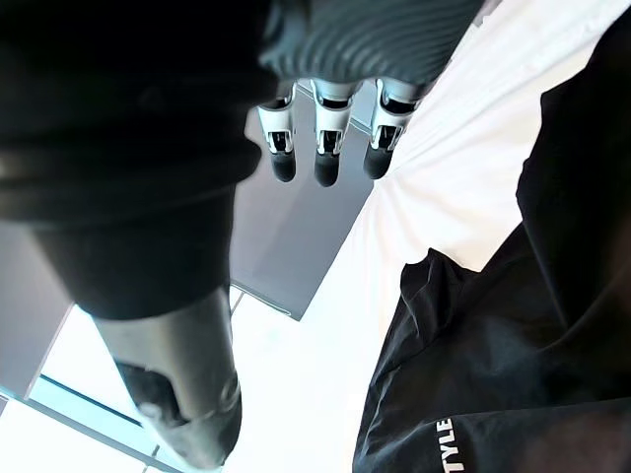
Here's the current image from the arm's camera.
Camera distance of point column 443, row 271? Report lengths in millimetres. Digits only. Answer: 364
Camera distance of point column 415, row 77? Report lengths in millimetres. Digits only. Answer: 79
Camera distance of point column 206, row 406? Report lengths in millimetres. Digits only. Answer: 81
Camera distance of point column 553, row 41? Report lengths in millimetres. Digits only. Answer: 340
